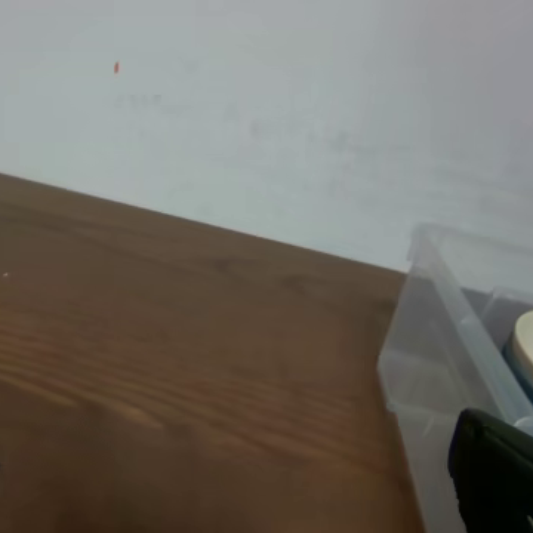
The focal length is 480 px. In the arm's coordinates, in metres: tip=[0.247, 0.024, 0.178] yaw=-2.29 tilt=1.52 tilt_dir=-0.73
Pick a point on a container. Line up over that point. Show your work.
Container: pixel (480, 280)
Spot straight below the gripper: below the image
Gap right in the image ≈ 0.261 m
Gap up in the image ≈ 0.292 m
Image right, in the arm's axes = (cos(yaw), sin(yaw)) = (cos(-2.29), sin(-2.29)) = (-0.659, -0.752)
Image up, in the arm's axes = (-sin(yaw), cos(yaw)) = (0.752, -0.659)
Move = gap right * image right + gap up * image up = 0.261 * (-0.659, -0.752) + 0.292 * (0.752, -0.659) = (0.048, -0.389) m
New position = tip + move = (0.247, 0.024) + (0.048, -0.389) = (0.295, -0.365) m
Length of the move = sqrt(0.048^2 + (-0.389)^2) = 0.392 m
Lined up already (within 0.02 m)? 0.392 >= 0.02, so no
